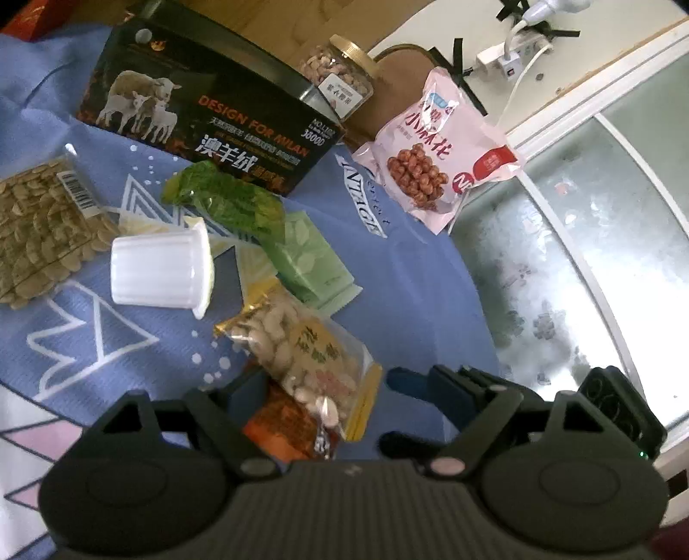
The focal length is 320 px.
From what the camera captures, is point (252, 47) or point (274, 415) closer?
point (274, 415)

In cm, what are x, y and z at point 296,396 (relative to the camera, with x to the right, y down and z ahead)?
(-2.6, 4.7, 14.5)

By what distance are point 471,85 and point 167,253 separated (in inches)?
24.31

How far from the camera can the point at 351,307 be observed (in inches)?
10.25

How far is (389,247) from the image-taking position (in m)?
0.377

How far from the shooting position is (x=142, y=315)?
0.409 ft

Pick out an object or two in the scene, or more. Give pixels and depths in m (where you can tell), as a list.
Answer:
- pink snack bag (439, 146): 0.468 m
- orange-red packet (280, 426): 0.139 m
- seed bag (38, 232)
- clear peanut bag (301, 353)
- open black box (206, 125): 0.182 m
- white jelly cup (159, 271): 0.113 m

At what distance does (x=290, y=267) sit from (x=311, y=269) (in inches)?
0.71

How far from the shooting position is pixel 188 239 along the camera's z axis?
122 millimetres

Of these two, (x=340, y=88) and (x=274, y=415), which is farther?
(x=340, y=88)

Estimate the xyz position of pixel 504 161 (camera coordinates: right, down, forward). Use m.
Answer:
(0.267, -0.237, 0.487)

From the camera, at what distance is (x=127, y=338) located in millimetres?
113

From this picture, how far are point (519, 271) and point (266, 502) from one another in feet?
2.273

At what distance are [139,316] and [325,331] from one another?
9.5cm

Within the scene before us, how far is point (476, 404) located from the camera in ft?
0.333

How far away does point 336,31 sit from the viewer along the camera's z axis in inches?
13.49

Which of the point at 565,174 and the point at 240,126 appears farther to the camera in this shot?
the point at 565,174

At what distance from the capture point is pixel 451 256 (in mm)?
570
